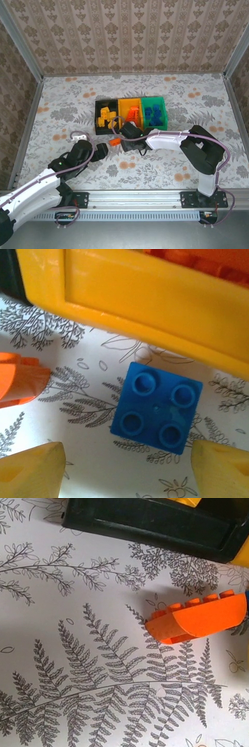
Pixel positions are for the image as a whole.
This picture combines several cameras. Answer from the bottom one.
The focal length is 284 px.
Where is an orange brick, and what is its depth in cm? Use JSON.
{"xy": [197, 618], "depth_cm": 16.9}
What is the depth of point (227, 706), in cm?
20.1
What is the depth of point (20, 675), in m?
0.15
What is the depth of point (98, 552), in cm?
18.8
